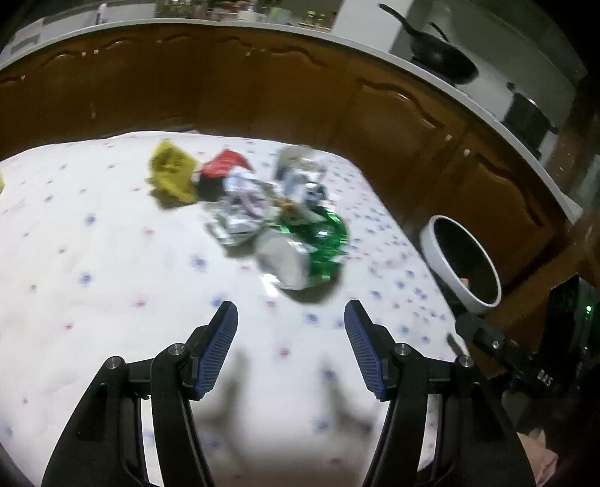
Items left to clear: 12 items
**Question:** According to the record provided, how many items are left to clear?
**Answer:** 12 items

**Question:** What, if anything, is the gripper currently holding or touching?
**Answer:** The gripper is open and does not appear to be holding or touching anything.

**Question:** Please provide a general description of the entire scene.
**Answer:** A black two-fingered gripper is positioned over a table covered with a white cloth bearing small coloured spots, on which several crumpled items are gathered. A white container with a dark interior stands beside the table. Brown wooden kitchen cabinets line the background, with a dark pan and a pot on the counter above them.

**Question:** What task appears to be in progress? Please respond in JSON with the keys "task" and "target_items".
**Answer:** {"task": "apparently clearing crumpled items from the table, possibly into the nearby container", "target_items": "crumpled wrappers or similar litter"}

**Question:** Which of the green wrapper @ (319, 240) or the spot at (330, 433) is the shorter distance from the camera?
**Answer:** The spot at (330, 433)

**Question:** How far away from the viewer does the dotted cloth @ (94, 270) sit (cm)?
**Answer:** ~15.0 cm

